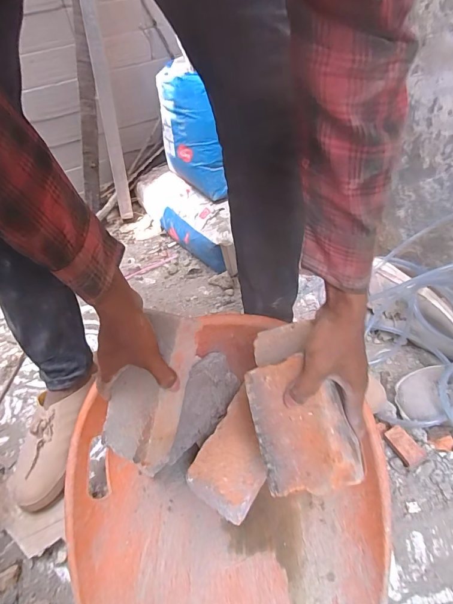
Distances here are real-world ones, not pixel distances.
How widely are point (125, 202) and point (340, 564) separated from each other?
993 millimetres

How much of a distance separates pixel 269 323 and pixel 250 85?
1.154ft

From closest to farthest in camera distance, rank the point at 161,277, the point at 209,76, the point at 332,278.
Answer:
the point at 332,278, the point at 209,76, the point at 161,277

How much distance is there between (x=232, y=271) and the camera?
0.908 m

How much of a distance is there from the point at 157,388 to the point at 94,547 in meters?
0.270

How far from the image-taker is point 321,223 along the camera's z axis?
0.336 metres

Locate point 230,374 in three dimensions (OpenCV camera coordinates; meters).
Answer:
(0.007, 0.123, 0.624)

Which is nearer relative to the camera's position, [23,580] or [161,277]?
[23,580]

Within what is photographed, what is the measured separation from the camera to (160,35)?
3.357ft

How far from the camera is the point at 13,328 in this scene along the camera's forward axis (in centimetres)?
57.6

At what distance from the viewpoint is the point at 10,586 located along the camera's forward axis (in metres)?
0.505

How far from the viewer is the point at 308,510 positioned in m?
0.534

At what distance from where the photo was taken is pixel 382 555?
46.9 cm

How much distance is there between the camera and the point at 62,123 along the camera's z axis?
1.004m

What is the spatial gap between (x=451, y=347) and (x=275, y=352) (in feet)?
1.293

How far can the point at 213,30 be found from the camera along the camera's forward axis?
42.2 centimetres

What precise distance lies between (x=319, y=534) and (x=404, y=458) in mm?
171

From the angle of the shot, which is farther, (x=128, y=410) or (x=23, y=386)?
(x=23, y=386)

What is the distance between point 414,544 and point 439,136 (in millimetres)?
647

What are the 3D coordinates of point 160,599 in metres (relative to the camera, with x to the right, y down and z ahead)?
(-0.084, 0.379, 0.468)

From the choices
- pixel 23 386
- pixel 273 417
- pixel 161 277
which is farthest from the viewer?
pixel 161 277

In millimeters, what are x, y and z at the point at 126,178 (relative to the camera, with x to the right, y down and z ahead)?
(-299, -368, 1094)

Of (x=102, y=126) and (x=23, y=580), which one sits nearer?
(x=23, y=580)
